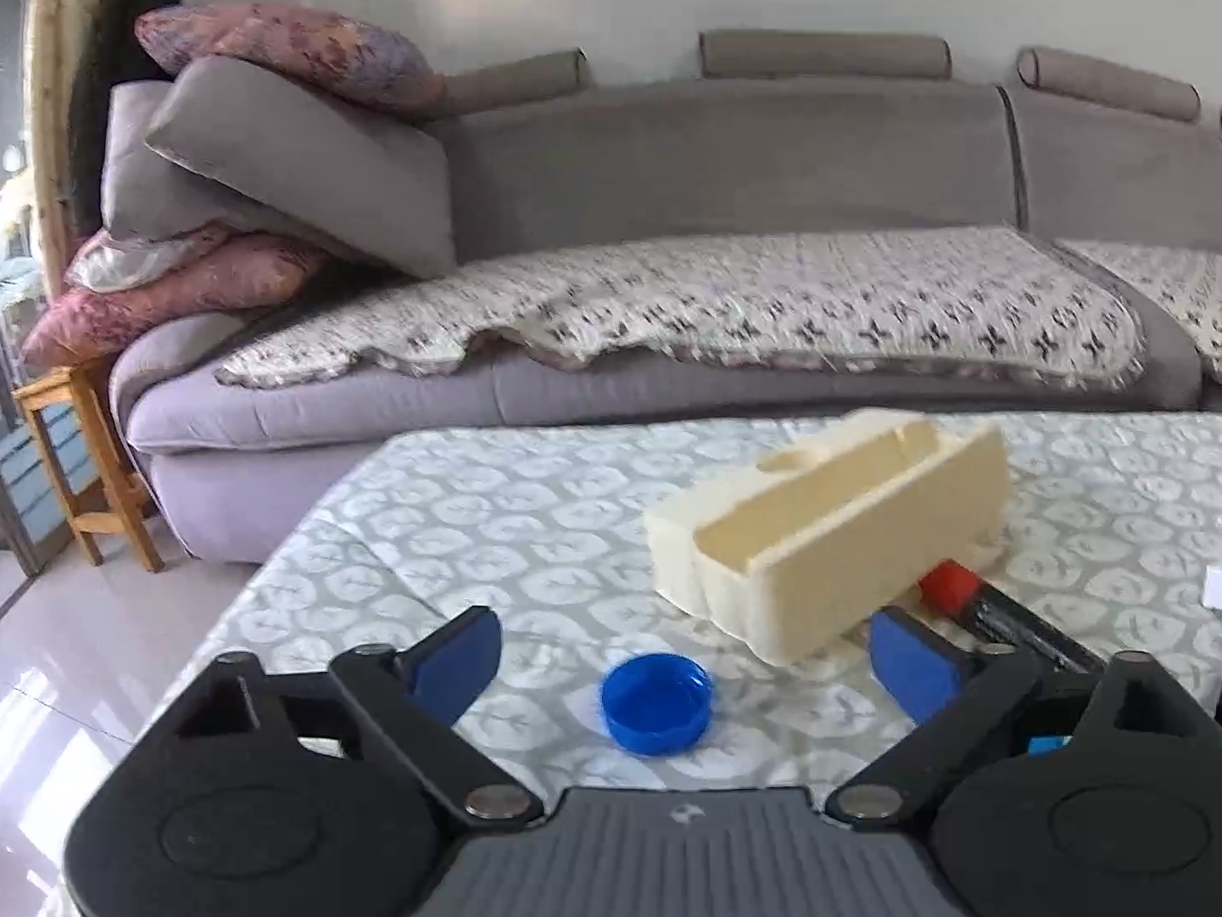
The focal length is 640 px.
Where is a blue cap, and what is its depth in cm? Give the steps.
Location: (655, 699)
Edges: (601, 704), (711, 704)
Span in the image = 711 - 601 = 110 px
Real span: about 2.2 cm
Depth = focal length * real span / span in the image = 640 * 2.2 / 110 = 12.8 cm
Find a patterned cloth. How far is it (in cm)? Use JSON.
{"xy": [962, 301], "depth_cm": 50.6}
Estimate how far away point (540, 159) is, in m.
0.955
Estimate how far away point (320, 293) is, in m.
0.778
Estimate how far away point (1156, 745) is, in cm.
5.6
